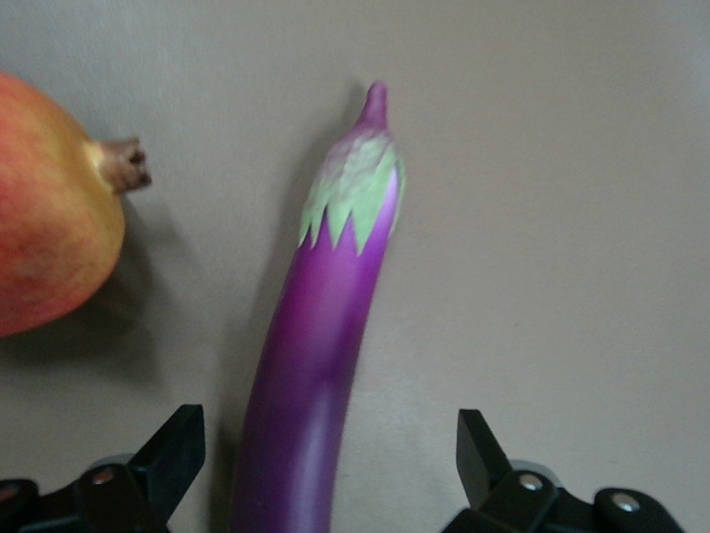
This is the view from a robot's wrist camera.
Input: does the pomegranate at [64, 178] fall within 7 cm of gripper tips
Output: nope
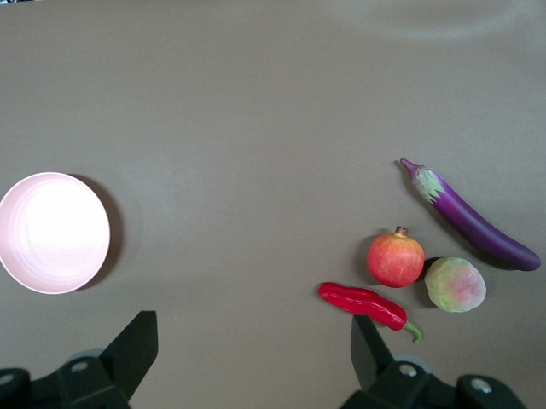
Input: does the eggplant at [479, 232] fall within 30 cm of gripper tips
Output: nope
